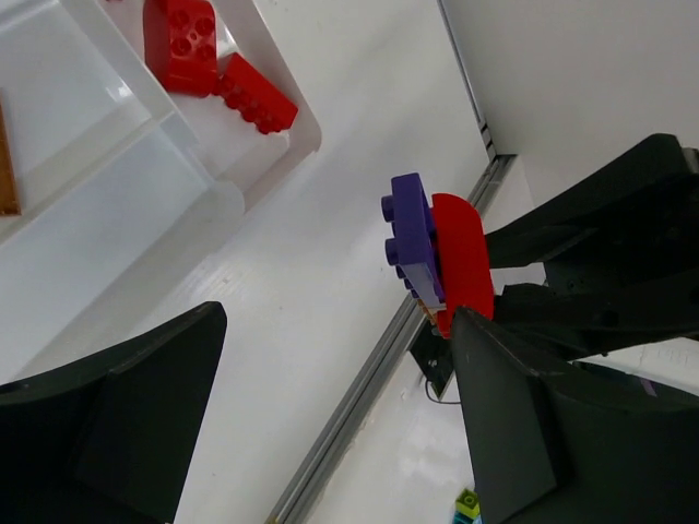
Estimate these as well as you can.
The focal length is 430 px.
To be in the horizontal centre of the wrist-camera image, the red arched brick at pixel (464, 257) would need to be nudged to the left.
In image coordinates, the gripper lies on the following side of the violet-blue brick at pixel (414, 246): left.
